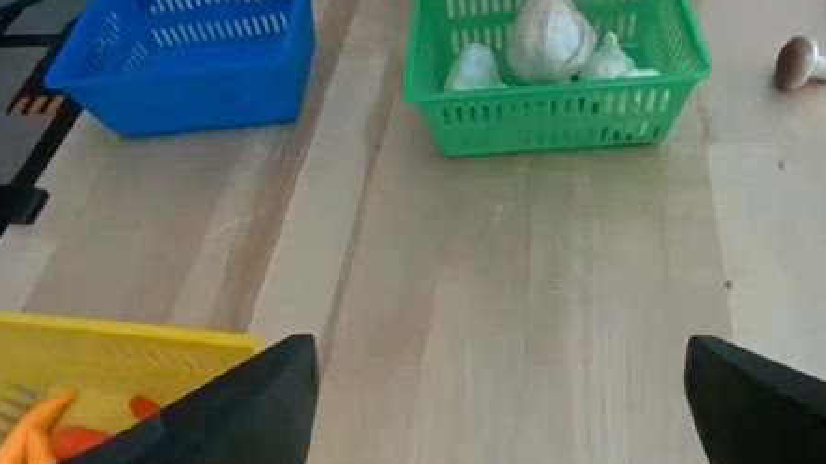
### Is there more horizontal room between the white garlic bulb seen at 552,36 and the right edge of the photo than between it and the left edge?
no

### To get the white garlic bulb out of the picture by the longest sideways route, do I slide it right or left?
left

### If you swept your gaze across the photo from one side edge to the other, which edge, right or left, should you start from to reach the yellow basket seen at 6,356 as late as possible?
right

